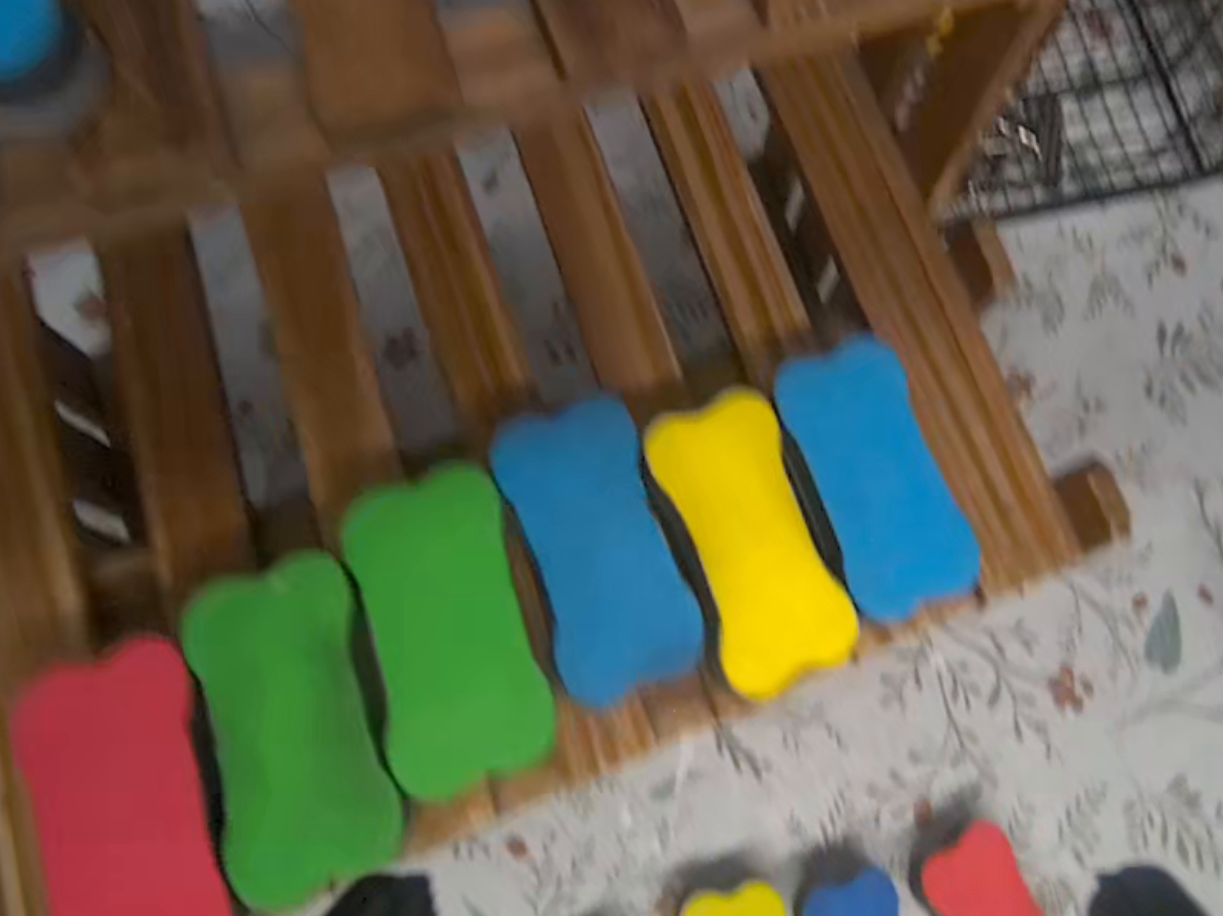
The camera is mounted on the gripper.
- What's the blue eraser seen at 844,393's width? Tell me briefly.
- Somewhere near 3.3cm.
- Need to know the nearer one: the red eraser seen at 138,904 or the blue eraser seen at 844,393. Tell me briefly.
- The red eraser, I think.
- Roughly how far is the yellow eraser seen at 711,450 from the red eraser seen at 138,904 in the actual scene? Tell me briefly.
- Close to 15.6cm.
